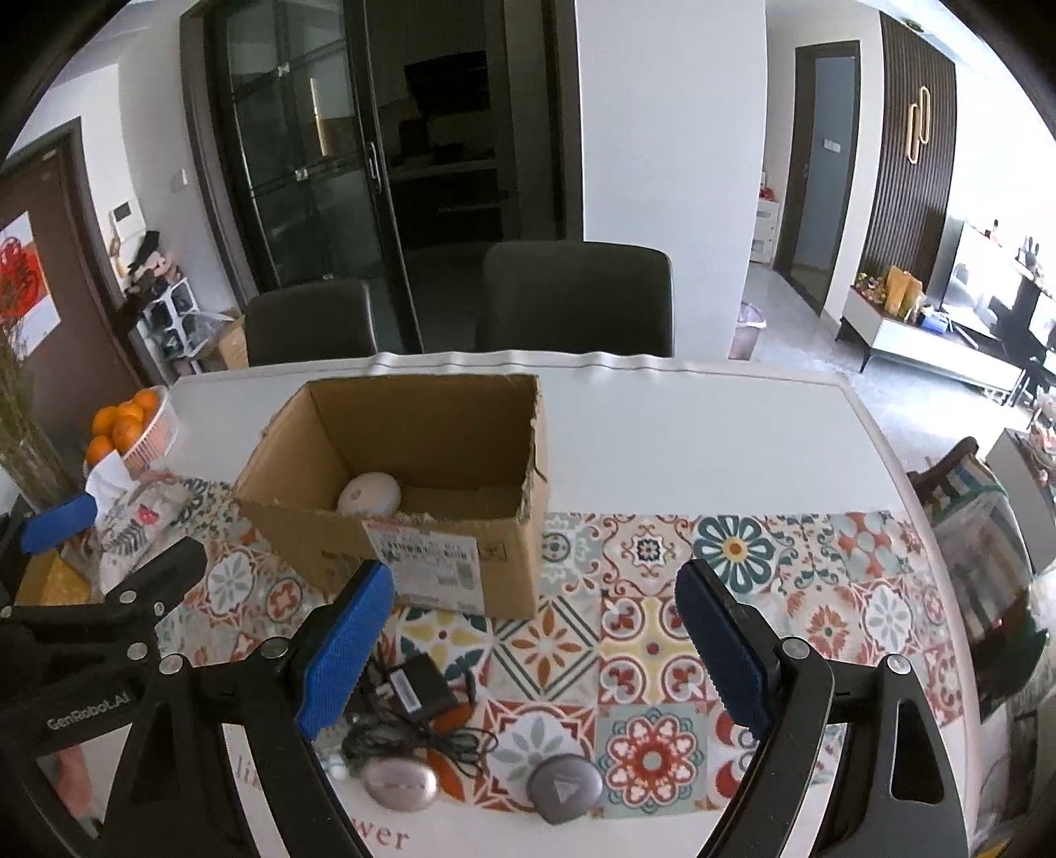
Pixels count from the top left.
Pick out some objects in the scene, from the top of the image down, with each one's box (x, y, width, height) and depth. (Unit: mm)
1. black chair: [476, 240, 197, 117]; 723 mm
2. black chair: [244, 279, 134, 88]; 684 mm
3. trash bin: [729, 302, 37, 58]; 1628 mm
4. cardboard box: [217, 317, 31, 53]; 1497 mm
5. cardboard box: [234, 375, 314, 245]; 393 mm
6. white round device: [337, 472, 64, 45]; 391 mm
7. black power adapter: [387, 653, 72, 70]; 267 mm
8. beige computer mouse: [360, 757, 79, 55]; 214 mm

